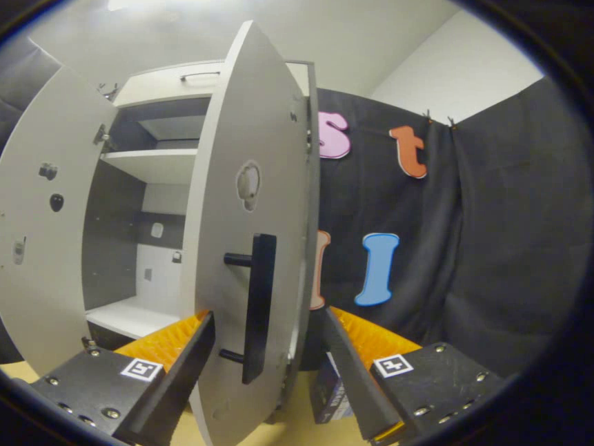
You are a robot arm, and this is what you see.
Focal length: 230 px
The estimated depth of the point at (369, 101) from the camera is 0.80 m.
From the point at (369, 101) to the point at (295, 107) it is 0.68 m.
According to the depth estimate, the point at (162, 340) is 0.09 m from the camera.
